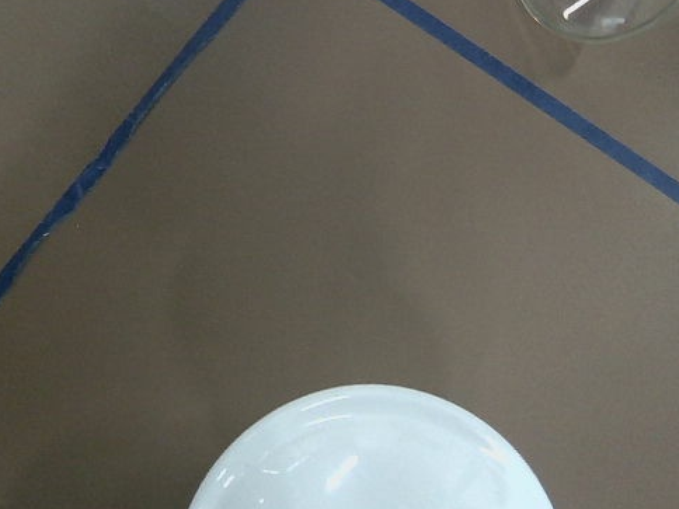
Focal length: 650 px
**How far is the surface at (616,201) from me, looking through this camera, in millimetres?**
Around 339 mm

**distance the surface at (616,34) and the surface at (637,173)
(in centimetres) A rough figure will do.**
Around 8 cm

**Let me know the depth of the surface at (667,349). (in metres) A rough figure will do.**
Around 0.33 m

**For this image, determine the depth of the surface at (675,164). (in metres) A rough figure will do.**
Around 0.34 m

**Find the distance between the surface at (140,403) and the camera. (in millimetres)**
Around 315 mm

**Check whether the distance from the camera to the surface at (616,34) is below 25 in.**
Yes

